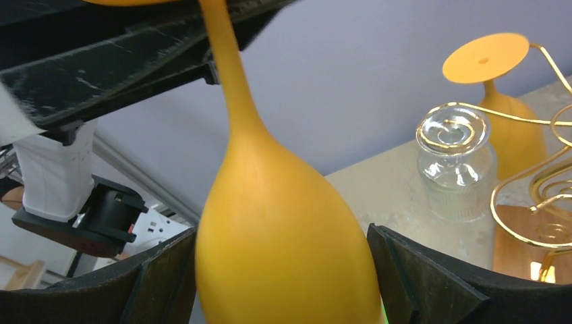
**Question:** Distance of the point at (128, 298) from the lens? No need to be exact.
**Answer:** 3 inches

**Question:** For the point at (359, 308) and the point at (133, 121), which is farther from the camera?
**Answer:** the point at (133, 121)

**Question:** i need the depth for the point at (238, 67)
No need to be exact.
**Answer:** 4 inches

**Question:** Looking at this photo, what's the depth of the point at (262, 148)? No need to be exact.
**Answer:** 4 inches

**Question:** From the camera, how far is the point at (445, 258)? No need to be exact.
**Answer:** 4 inches

